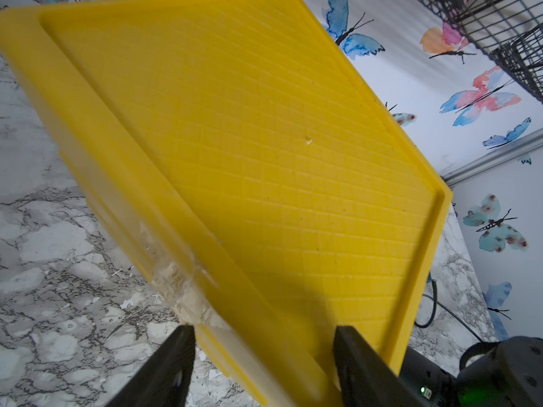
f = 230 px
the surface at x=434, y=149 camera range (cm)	60.7
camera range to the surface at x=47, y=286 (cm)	21.9
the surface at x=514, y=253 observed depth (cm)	59.0
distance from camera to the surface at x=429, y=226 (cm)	16.0
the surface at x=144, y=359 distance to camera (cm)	23.4
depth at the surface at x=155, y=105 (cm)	10.0
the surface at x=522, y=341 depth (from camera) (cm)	16.7
